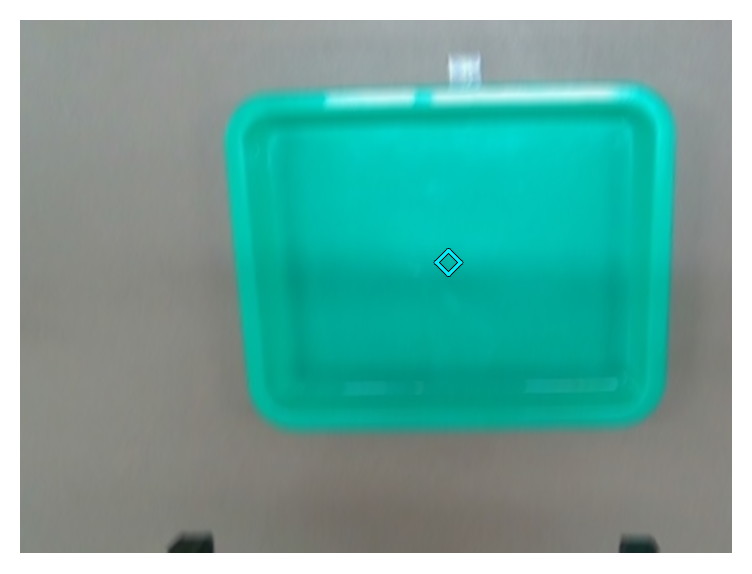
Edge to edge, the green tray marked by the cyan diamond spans 33.1 centimetres.
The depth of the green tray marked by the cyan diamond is 55.1 centimetres.
